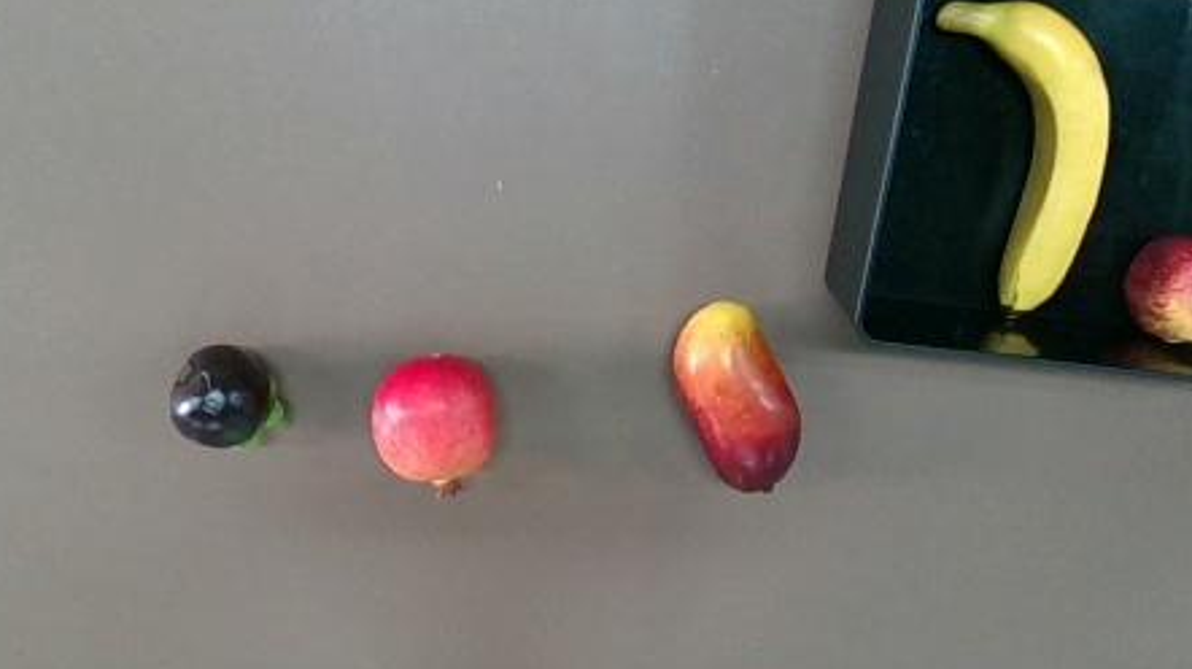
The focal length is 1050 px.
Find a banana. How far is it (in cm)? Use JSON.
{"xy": [1050, 55], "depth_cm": 59.1}
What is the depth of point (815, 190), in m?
0.644
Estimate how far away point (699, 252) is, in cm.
65.1
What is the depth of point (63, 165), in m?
0.634
